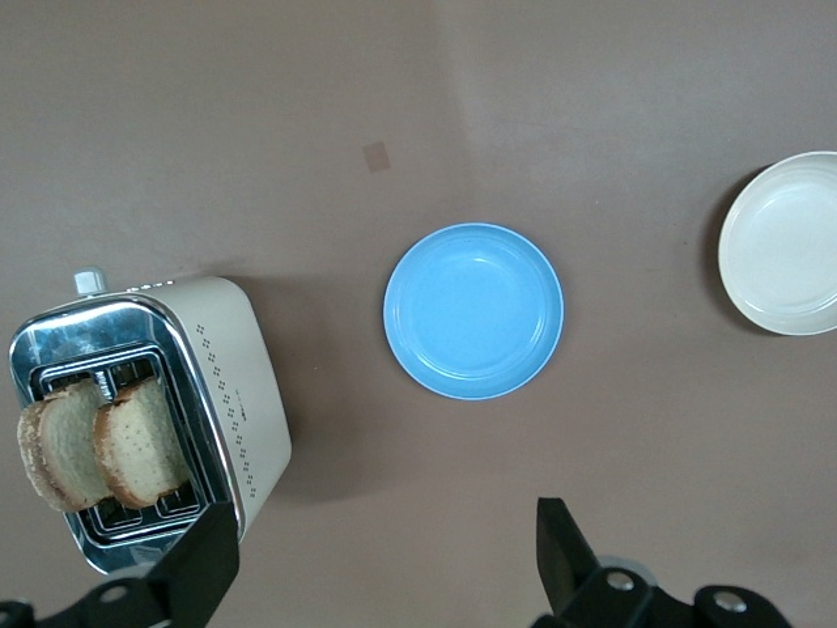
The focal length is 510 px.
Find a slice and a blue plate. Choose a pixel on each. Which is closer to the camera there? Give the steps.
Slice: at (140, 458), depth ≈ 41.1 cm
Blue plate: at (475, 300), depth ≈ 57.4 cm
Compare the depths: 41.1 < 57.4
Closer to the camera: slice
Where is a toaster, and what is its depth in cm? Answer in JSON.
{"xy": [185, 332], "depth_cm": 41.6}
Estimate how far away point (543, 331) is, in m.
0.572
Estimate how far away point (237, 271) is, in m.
0.578
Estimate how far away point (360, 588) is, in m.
0.647
